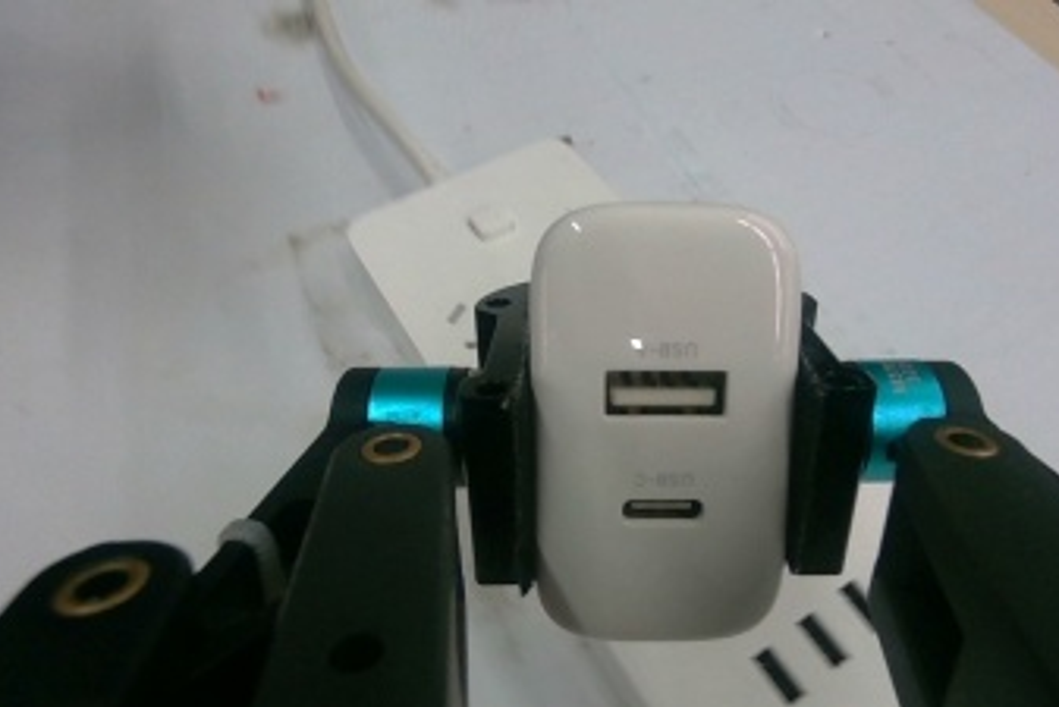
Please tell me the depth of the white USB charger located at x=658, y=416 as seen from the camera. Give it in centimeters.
8.2 cm

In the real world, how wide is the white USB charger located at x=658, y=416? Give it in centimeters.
3.0 cm

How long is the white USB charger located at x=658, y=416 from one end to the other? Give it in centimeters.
5.6 cm

